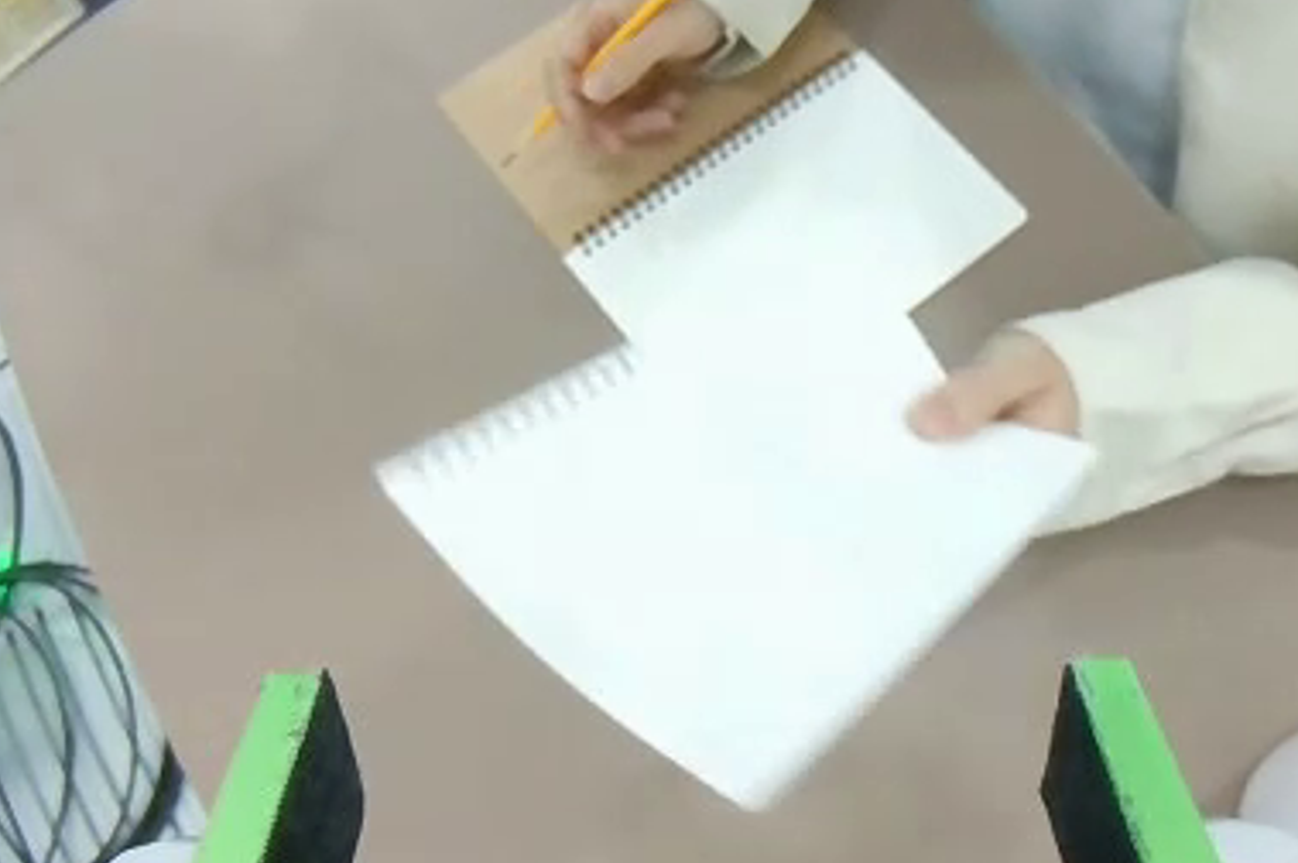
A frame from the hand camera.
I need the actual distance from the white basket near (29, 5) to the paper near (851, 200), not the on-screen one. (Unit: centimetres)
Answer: 172.2 cm
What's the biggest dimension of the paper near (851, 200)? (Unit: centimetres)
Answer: 18.8 cm
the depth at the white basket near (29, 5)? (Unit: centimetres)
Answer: 167.0 cm
